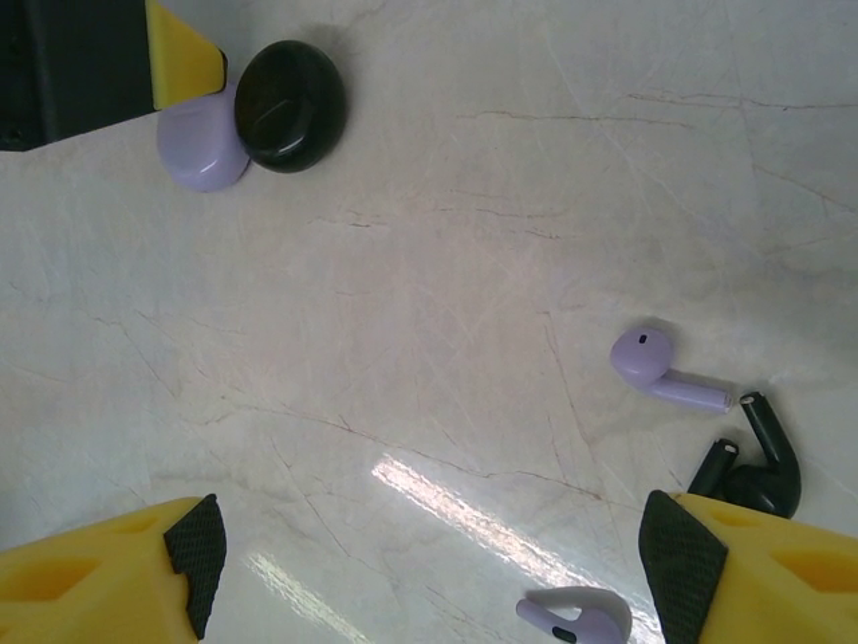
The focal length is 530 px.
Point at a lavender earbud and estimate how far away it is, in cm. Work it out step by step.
Location: (641, 354)
Edge pixels: (621, 335), (700, 408)
Size in the image = √((700 − 621)² + (408 − 335)²) = 108 px
Actual size ≈ 2.8 cm
Depth = focal length × actual size / size in the image = 530 × 2.8 / 108 = 13.7 cm
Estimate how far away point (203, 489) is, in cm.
25.8
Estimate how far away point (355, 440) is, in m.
0.208
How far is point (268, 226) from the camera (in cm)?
22.9
